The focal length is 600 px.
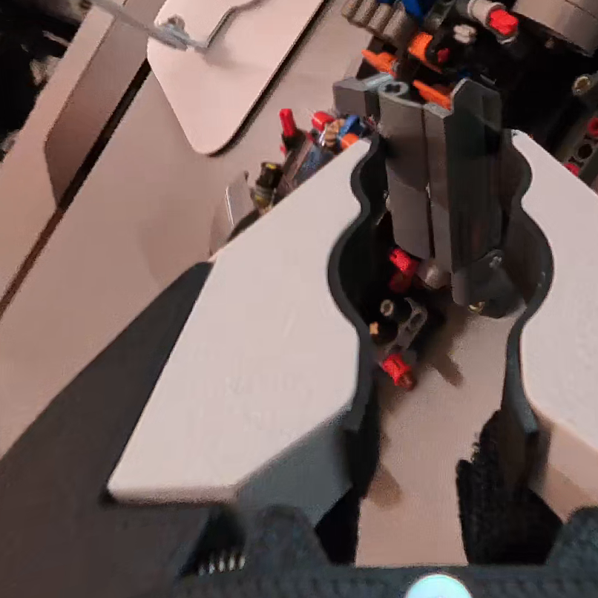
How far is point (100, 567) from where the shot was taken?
0.220ft

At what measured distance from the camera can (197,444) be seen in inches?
2.95

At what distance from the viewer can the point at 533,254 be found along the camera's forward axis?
92 millimetres

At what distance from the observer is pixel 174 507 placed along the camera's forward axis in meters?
0.070
